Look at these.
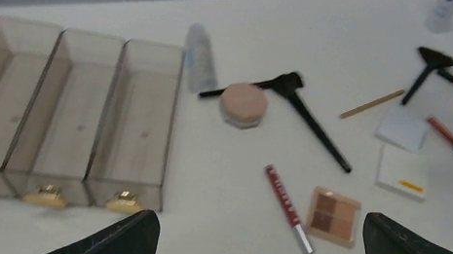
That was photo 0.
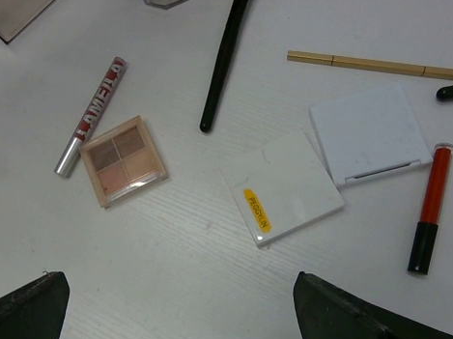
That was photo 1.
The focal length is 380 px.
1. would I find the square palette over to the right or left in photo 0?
right
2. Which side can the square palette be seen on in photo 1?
left
